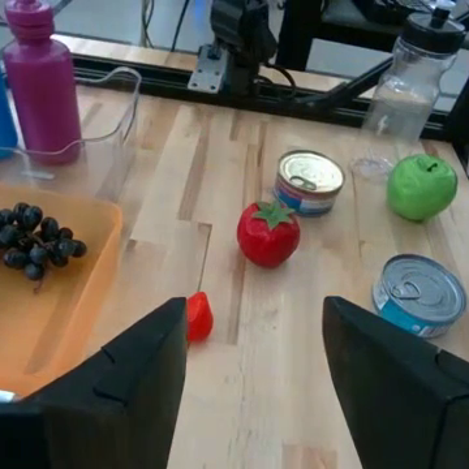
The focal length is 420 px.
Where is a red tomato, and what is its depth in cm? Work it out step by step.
Pixel: (266, 228)
Endpoints: (268, 203), (268, 267)
Apparent size = 267 - 203 = 64 px
Physical size ~ 6.6 cm
Depth = focal length * physical size / apparent size = 420 * 6.6 / 64 = 43.3 cm
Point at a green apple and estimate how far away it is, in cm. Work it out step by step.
Pixel: (422, 176)
Endpoints: (411, 219), (432, 156)
Apparent size = sqrt((432 - 411)**2 + (219 - 156)**2) = 66 px
Physical size ~ 8.0 cm
Depth = focal length * physical size / apparent size = 420 * 8.0 / 66 = 50.9 cm
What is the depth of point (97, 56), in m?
0.74
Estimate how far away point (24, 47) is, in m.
0.45
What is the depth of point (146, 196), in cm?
52.2
